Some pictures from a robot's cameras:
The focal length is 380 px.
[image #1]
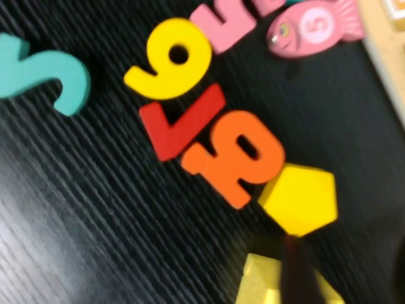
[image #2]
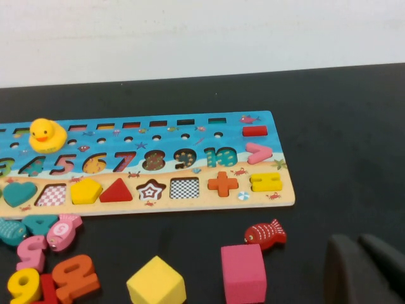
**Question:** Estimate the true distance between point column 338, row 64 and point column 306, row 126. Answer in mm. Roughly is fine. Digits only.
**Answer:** 206

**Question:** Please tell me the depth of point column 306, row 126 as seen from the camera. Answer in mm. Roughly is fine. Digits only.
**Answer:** 553

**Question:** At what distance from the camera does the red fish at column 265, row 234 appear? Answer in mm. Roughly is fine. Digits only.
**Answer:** 389

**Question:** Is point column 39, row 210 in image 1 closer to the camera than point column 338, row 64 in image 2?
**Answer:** Yep.

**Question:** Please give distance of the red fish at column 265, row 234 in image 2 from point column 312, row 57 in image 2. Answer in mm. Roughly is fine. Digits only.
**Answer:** 406

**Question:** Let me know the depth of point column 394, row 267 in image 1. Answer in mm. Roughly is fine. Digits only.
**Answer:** 224

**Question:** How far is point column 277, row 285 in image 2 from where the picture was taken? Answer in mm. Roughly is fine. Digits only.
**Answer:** 361

